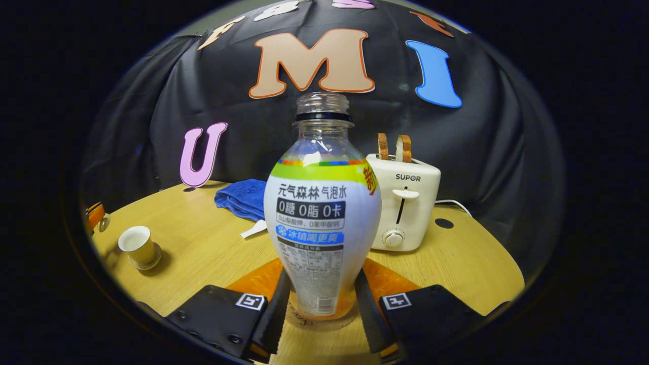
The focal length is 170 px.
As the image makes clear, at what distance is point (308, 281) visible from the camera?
78 mm

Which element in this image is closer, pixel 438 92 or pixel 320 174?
pixel 320 174

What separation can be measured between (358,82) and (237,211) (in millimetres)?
508

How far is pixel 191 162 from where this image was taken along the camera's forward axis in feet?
1.677

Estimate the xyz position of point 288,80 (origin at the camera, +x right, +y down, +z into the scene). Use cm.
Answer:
(-11.1, -36.6, 38.9)

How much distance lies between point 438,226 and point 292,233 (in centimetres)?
40.4

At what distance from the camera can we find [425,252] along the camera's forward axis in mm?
238

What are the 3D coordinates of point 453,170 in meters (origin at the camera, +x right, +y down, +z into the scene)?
(0.391, -0.056, 0.383)

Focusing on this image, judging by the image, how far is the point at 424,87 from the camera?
31.4cm

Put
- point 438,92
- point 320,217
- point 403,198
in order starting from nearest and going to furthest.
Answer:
point 320,217
point 403,198
point 438,92

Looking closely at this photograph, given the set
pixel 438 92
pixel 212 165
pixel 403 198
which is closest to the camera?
pixel 403 198

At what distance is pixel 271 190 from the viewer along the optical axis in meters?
0.069

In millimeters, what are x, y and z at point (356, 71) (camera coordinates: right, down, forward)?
(89, -367, 340)

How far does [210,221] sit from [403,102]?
612 mm

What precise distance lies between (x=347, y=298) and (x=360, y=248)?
0.210 ft

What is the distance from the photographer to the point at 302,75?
14.62 inches

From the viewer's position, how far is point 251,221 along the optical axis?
34.3cm

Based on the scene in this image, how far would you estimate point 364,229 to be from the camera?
6.9 cm

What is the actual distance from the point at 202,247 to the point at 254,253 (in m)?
0.110

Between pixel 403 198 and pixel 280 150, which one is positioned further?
pixel 280 150

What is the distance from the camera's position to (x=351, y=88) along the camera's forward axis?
0.369 metres

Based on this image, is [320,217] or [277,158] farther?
[277,158]
